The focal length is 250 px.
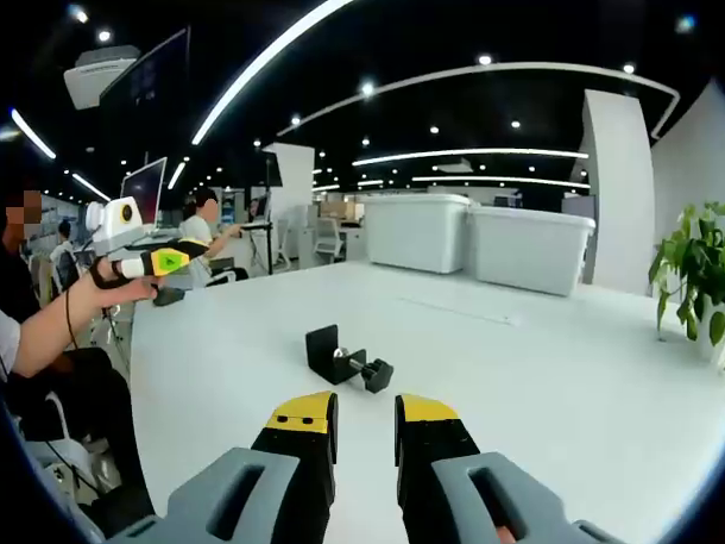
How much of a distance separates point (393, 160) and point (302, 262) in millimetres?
3088

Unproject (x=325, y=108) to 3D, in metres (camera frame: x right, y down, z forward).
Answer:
(-0.622, -2.631, 3.410)

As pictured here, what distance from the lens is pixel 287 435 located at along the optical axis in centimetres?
6.5

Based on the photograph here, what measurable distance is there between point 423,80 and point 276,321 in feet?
10.74

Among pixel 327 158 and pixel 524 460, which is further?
pixel 327 158

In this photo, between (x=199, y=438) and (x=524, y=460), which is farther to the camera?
(x=199, y=438)

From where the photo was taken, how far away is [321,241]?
3623 millimetres

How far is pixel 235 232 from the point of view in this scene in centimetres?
166.5

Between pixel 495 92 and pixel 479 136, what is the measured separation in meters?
1.61

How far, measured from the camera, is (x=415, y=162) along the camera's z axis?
5.03 metres

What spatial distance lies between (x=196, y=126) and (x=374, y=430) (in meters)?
4.83

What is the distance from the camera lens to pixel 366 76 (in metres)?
2.64

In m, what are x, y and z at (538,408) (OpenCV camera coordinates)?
(0.195, 0.153, 0.196)

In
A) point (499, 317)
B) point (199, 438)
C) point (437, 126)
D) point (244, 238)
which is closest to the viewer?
point (199, 438)

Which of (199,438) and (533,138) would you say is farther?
(533,138)

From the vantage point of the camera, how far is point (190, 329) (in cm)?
38.4

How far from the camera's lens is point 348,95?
313.3 centimetres

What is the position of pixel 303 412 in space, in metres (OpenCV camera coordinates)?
(-0.022, 0.051, 0.080)

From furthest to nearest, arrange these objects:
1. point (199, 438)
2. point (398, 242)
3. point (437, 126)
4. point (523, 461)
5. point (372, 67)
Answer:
point (437, 126) → point (372, 67) → point (398, 242) → point (199, 438) → point (523, 461)

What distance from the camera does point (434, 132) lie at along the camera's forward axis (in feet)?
14.09

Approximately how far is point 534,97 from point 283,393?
4262mm

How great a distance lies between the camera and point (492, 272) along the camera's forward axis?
0.73 meters

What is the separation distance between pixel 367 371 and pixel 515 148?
5.70 metres
